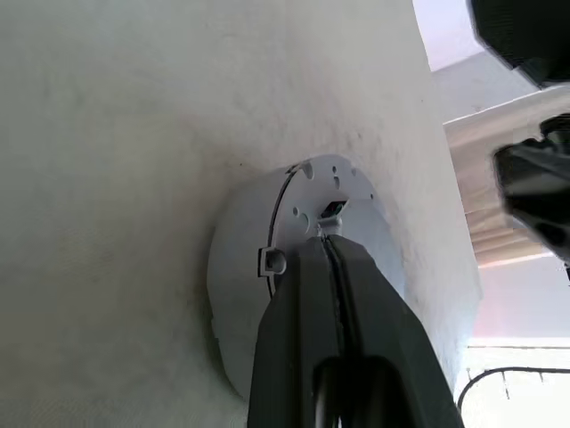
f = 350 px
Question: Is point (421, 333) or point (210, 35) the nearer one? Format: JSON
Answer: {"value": "point (421, 333)"}

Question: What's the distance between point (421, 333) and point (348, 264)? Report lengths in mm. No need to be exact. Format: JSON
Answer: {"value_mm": 19}

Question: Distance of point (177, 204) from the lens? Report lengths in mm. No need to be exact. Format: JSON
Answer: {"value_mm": 113}

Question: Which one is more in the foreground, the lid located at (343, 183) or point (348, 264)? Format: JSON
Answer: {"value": "point (348, 264)"}

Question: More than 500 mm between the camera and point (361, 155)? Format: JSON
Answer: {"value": false}

